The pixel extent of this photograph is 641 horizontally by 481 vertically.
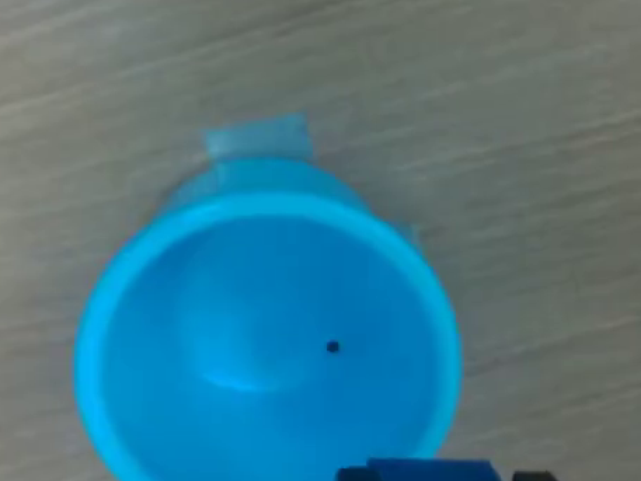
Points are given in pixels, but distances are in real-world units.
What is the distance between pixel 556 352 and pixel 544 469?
4.7cm

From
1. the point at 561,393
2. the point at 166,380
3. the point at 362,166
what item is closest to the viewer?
the point at 166,380

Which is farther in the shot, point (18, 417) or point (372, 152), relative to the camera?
point (18, 417)

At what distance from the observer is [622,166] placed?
288mm

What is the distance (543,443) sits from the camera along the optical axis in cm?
32.1

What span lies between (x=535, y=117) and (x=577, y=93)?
0.048ft

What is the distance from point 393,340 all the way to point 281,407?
46 mm

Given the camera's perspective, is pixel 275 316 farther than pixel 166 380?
Yes

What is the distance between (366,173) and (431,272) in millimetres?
77

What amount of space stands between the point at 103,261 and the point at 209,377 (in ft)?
0.174

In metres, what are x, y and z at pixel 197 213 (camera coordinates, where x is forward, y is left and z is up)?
(0.207, 0.030, 0.006)

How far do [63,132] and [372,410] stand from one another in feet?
0.425

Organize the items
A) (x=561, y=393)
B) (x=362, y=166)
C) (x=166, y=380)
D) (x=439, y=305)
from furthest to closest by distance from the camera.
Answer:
(x=561, y=393), (x=362, y=166), (x=166, y=380), (x=439, y=305)

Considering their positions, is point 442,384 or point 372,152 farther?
point 372,152

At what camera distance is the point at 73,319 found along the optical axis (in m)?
0.290

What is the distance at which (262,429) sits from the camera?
272 millimetres

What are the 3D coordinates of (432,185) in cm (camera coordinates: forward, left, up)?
(28.5, -3.7, 1.8)

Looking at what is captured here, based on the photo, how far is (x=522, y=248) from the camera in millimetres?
295

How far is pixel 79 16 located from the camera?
258 millimetres

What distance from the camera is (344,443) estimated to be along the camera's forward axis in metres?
0.253

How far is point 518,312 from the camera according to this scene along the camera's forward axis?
0.993ft

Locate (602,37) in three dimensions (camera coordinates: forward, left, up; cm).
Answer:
(27.4, -8.8, 6.4)

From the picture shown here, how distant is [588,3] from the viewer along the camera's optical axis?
0.270 m
